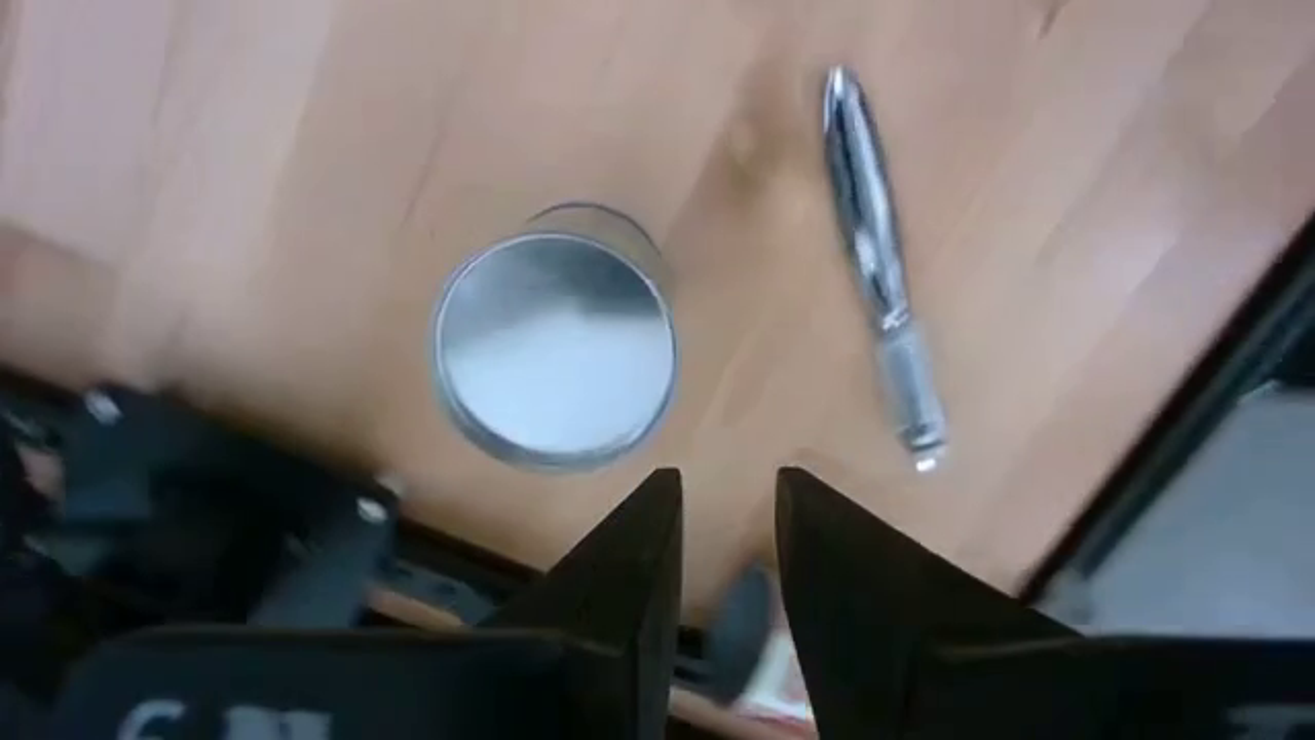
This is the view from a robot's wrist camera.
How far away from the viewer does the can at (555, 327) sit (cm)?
17.8 cm

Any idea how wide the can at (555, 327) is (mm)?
64 mm

